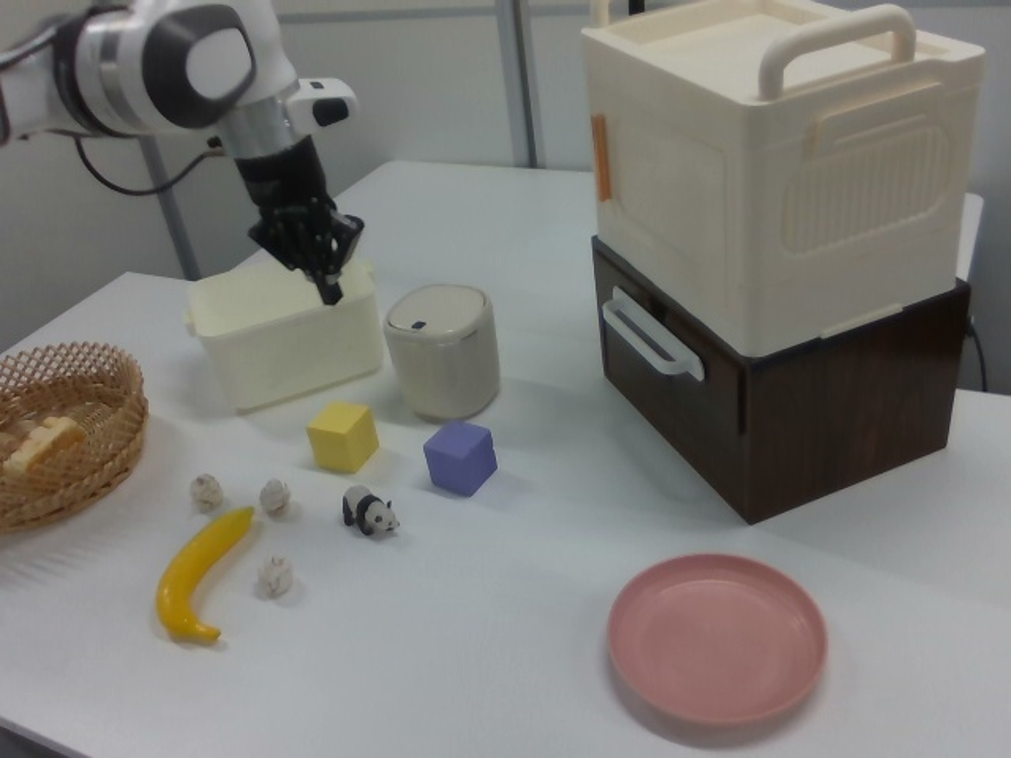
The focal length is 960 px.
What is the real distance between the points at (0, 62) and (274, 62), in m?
0.214
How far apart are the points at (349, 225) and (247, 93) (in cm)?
15.5
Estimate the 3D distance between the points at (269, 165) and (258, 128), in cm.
3.8
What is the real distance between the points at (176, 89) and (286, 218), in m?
0.215
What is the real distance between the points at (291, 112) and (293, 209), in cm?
10.6
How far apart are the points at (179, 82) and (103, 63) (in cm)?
6.3
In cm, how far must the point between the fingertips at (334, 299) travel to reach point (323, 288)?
2.4
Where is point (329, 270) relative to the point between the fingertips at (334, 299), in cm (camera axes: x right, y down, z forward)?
0.1, -2.6, -3.5
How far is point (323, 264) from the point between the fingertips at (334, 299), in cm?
5.4
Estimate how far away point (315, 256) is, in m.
0.953
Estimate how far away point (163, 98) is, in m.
0.742
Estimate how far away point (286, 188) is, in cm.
89.2
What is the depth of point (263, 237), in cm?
97.2
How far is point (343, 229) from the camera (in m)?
0.922
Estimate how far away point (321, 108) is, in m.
0.871
